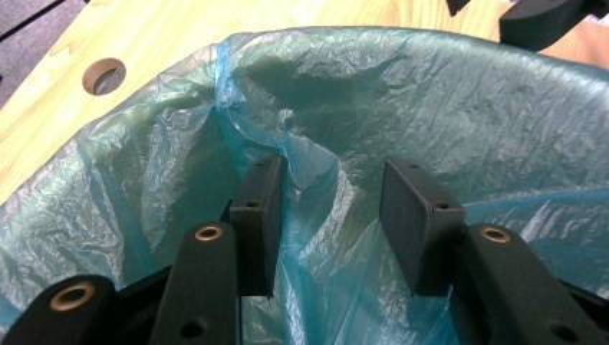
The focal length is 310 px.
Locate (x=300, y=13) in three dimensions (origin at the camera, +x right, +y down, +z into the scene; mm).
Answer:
(-2, -182, 357)

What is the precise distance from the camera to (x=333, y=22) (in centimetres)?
34.9

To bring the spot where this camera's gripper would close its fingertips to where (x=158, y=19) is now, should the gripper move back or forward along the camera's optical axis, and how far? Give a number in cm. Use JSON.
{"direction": "forward", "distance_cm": 25.5}

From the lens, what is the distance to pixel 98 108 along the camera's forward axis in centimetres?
33.0

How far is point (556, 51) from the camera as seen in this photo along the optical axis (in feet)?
1.02

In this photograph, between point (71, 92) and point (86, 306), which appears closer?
point (86, 306)

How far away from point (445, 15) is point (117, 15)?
38.6 cm

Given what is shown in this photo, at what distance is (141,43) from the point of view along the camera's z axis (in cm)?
35.6

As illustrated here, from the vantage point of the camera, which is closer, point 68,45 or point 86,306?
point 86,306

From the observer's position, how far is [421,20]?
340 millimetres

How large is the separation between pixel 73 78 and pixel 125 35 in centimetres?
7.6

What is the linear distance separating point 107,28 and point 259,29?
18.5 cm

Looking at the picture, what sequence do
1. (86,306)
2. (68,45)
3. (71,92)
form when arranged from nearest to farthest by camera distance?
1. (86,306)
2. (71,92)
3. (68,45)

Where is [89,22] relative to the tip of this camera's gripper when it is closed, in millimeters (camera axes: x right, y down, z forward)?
(-269, -188, 261)

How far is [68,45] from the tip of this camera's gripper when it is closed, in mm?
411

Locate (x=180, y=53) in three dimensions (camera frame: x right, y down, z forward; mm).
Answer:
(-138, -133, 348)

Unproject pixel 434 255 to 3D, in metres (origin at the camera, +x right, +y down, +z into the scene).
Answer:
(0.031, 0.020, 0.073)

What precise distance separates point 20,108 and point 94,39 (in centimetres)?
11.0

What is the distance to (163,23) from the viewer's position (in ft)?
1.20

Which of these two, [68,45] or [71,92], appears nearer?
[71,92]

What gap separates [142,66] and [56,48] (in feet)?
0.38

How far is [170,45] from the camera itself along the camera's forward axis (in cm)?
35.3

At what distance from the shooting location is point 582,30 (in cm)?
31.7

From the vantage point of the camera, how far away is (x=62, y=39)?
0.37 m

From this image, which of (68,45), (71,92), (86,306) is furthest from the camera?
(68,45)

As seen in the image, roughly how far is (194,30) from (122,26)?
9.0 cm
